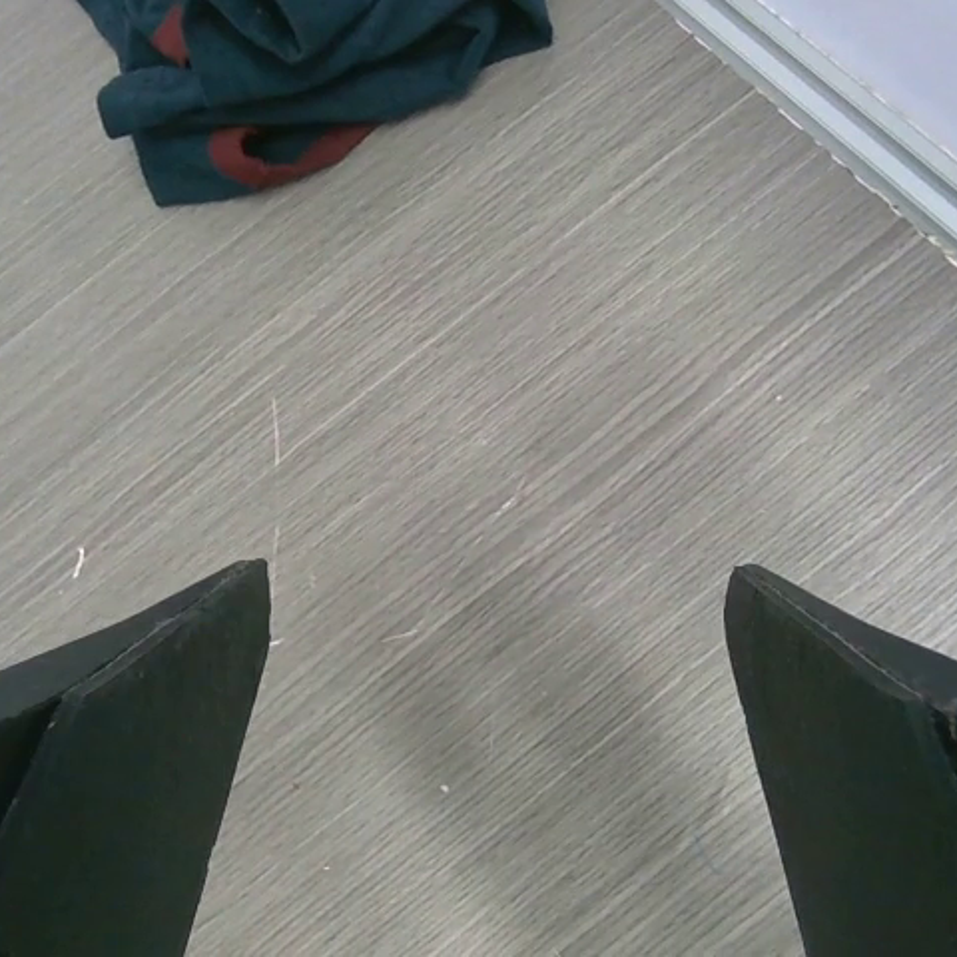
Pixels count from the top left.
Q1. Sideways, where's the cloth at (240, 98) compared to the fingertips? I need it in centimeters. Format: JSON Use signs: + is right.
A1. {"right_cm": -10.0}

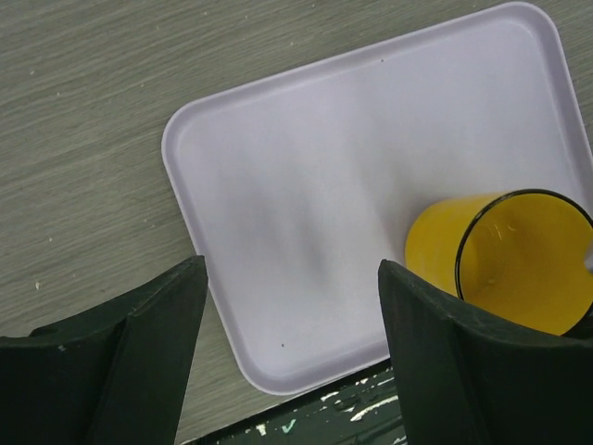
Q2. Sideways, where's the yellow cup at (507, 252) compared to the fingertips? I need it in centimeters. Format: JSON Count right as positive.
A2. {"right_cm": 15.8}

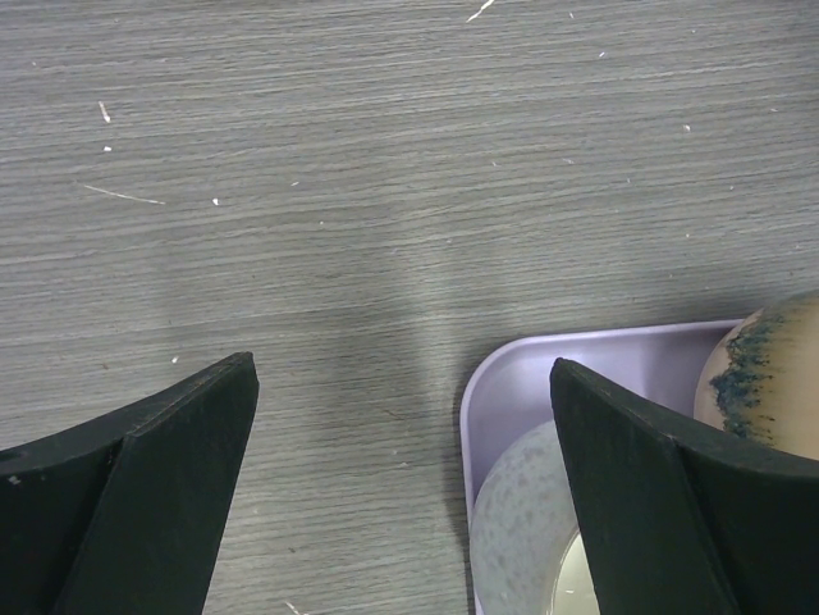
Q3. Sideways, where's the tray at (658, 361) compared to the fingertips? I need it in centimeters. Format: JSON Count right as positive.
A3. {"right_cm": 11.3}

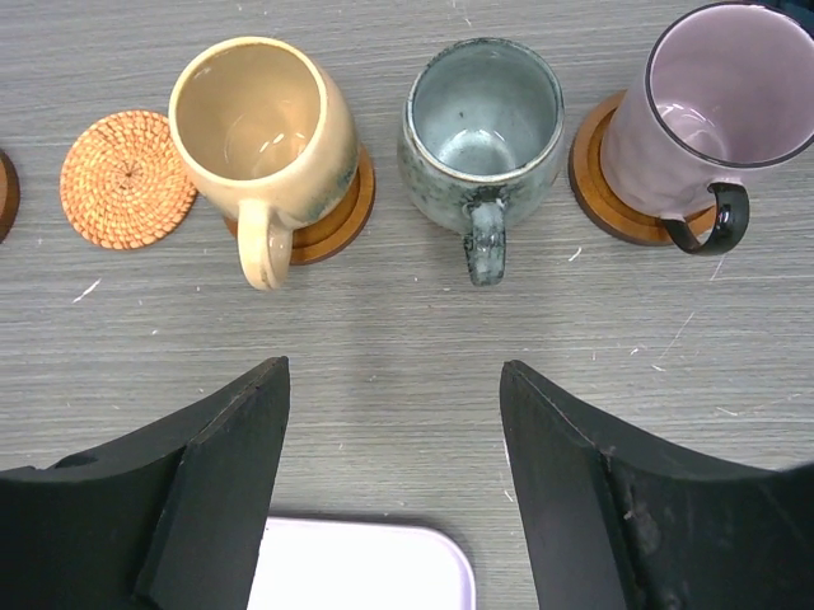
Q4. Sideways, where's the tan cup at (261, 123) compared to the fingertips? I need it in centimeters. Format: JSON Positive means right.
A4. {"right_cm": -8.6}

